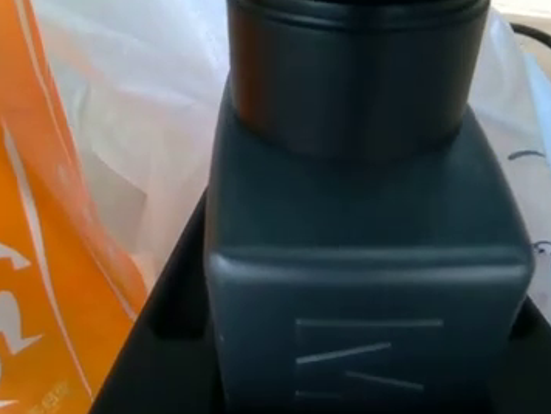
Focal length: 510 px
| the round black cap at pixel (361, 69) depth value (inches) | 2.3 |
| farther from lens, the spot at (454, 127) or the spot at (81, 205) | spot at (81, 205) |
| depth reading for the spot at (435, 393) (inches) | 2.7 |
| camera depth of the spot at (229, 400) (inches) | 2.8 |
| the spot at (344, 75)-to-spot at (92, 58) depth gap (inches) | 3.1 |
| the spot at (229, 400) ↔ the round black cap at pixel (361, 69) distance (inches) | 1.9 |
